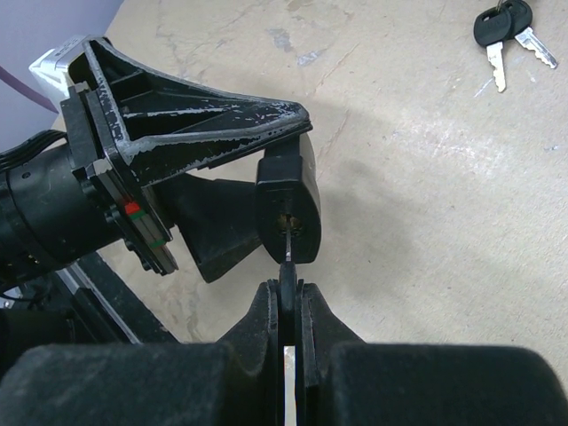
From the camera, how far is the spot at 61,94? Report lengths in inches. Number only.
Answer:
8.6
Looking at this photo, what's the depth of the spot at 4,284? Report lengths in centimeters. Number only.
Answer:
18.8
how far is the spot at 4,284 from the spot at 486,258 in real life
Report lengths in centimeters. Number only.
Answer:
24.8
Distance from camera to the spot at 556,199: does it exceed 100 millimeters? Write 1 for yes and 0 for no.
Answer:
1
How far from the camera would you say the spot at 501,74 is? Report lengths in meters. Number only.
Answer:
0.231
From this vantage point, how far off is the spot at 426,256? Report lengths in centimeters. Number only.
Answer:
22.6
